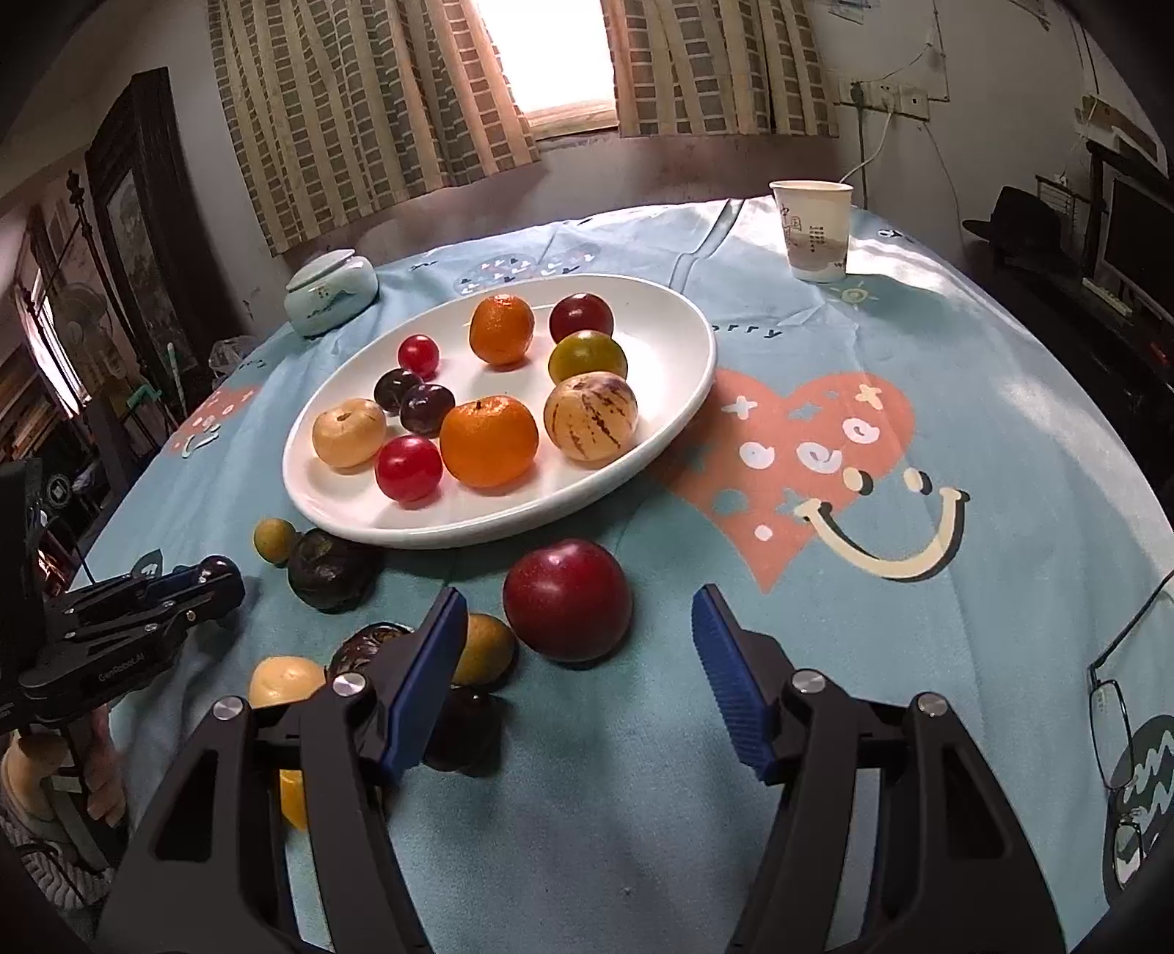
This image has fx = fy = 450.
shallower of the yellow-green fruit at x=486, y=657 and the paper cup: The yellow-green fruit
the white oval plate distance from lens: 0.26m
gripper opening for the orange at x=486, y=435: 0.04m
